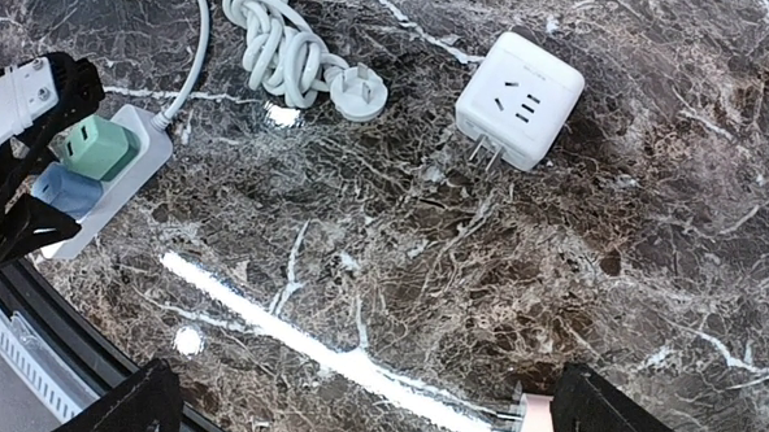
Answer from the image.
Q: In which lateral direction, left or right, does the plug at x=513, y=108 sit relative to the gripper?
A: Right
Q: Is the white power strip at x=155, y=143 left or right of the robot hand?
A: Left
Q: If we only count the gripper's forward direction, how far is the plug at x=513, y=108 from the fingertips?
A: Roughly 15.8 centimetres
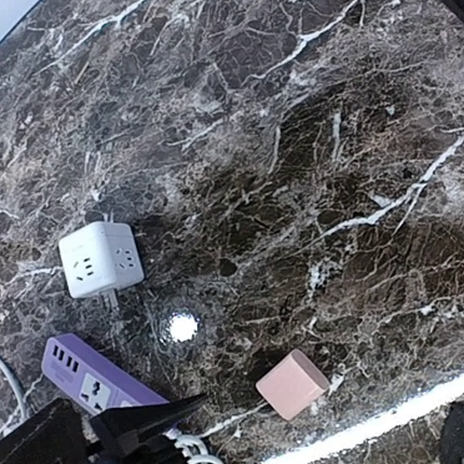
Q: In which lateral direction, left or right, does the white cube socket at x=100, y=256 sit relative to the gripper?
A: Left
Q: Is the purple power strip at x=96, y=384 left or right of the robot hand?
A: Left
Q: If we only count the gripper's forward direction, how far is the purple power strip at x=96, y=384 from the fingertips?
A: Roughly 20.3 centimetres
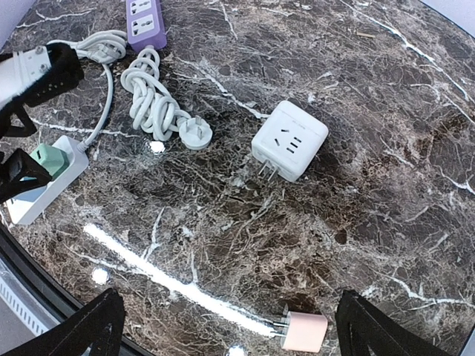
Q: In which lateral direction, left or right, does the purple power strip at x=145, y=27 sit relative to the gripper?
A: Left
Q: Is the plug at x=291, y=136 left or right of the robot hand?
A: Right
Q: If we only count the gripper's forward direction, how far is the white power strip at x=24, y=211 from the fingertips?
A: Roughly 16.6 centimetres
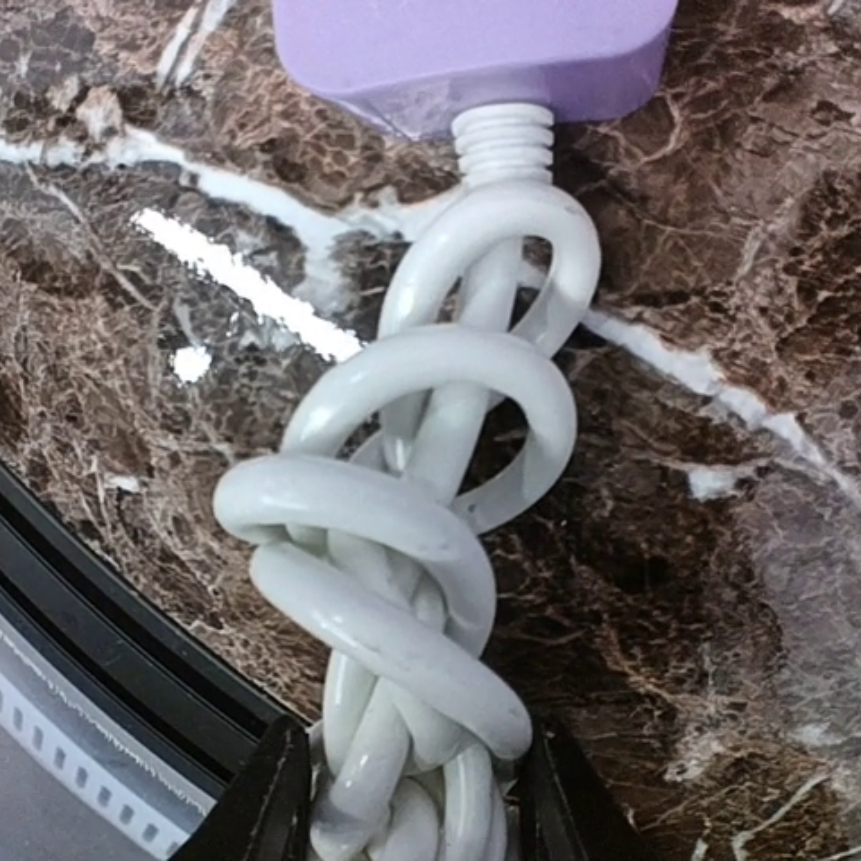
Q: If we only count the gripper's forward direction, how far is the purple power strip at x=402, y=63 from the fingertips?
A: Roughly 1.1 centimetres
